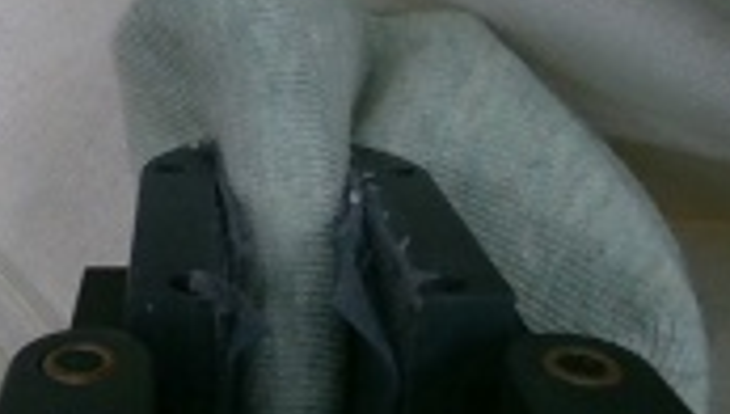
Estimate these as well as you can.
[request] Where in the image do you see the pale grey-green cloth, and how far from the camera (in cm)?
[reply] (487,179), 12 cm
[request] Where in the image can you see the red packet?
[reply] Not in the image
